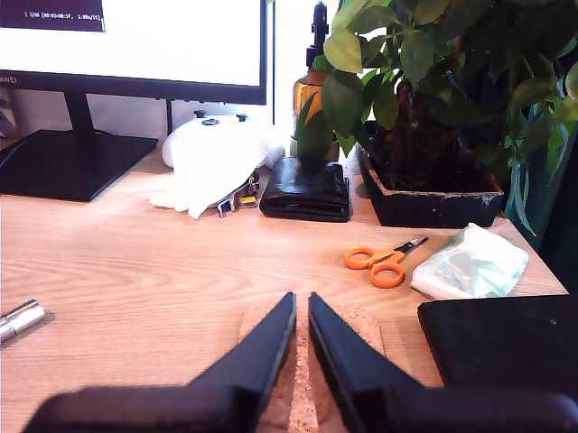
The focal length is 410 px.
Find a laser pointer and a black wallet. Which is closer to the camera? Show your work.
Laser pointer: pixel (19, 320), depth ~ 28.2 cm
Black wallet: pixel (305, 190), depth ~ 42.4 cm
Depths: 28.2 < 42.4
Closer to the camera: laser pointer
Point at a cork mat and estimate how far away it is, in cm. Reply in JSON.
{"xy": [361, 326], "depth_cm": 29.5}
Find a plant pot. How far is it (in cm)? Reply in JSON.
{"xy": [430, 199], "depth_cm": 39.6}
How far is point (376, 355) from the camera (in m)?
0.090
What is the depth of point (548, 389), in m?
0.222
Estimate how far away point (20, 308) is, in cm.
28.7
